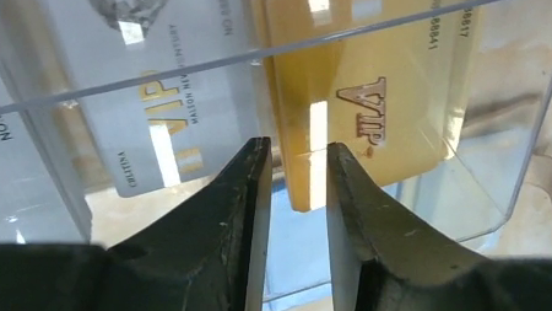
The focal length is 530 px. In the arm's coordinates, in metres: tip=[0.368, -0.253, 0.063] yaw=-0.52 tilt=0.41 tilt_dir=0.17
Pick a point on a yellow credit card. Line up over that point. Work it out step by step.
Yellow credit card: pixel (371, 87)
Where the gripper would land: (285, 137)
Error right in the picture ≈ 0.026 m
Error up in the picture ≈ 0.011 m
Picture right, in the arm's axes = (cos(yaw), sin(yaw)) = (cos(-0.52), sin(-0.52)) = (0.868, -0.497)
Picture up, in the arm's axes = (-sin(yaw), cos(yaw)) = (0.497, 0.868)
Move = error right * picture right + error up * picture up = 0.026 * (0.868, -0.497) + 0.011 * (0.497, 0.868) = (0.028, -0.003) m
New position = tip + move = (0.368, -0.253) + (0.028, -0.003) = (0.396, -0.256) m
Length of the move = sqrt(0.028^2 + (-0.003)^2) = 0.028 m
Lined up before the move (within 0.02 m)? 0.028 >= 0.02, so no
